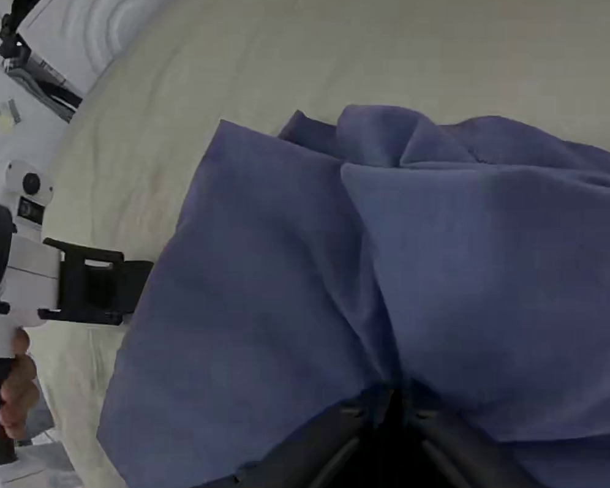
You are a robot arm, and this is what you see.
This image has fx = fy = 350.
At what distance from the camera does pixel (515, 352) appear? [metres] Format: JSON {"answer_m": 0.084}
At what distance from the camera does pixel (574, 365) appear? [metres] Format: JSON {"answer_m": 0.073}
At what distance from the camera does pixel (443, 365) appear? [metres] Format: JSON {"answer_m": 0.094}
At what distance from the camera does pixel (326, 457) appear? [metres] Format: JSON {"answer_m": 0.067}
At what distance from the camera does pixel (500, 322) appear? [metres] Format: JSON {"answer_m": 0.087}
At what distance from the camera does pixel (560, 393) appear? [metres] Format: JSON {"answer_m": 0.074}
